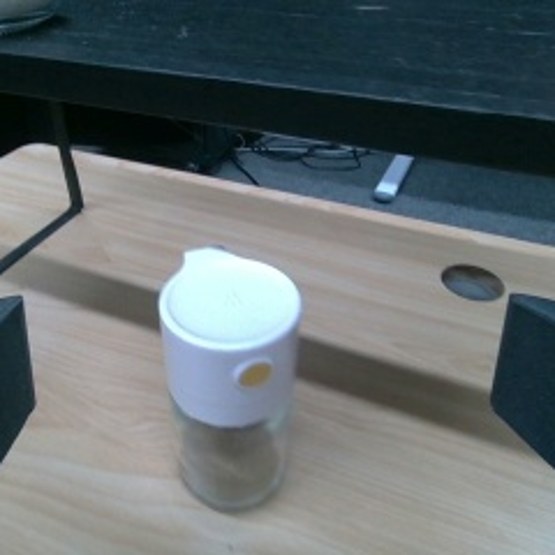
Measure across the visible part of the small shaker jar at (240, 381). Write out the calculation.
True size: about 5.0 cm
Opposite edges: (167, 374), (291, 386)
Size in pixels = sqrt((291 - 167)^2 + (386 - 374)^2) = 125 px
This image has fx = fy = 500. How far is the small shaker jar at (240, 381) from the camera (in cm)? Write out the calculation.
Depth = focal length * true size / size in pixels = 500 * 5.0 / 125 = 20.0 cm
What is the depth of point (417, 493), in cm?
25.8
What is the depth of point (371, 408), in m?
0.302
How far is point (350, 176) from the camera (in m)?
1.921
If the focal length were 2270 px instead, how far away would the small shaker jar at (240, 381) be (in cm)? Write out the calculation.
Depth = focal length * true size / size in pixels = 2270 * 5.0 / 125 = 90.8 cm
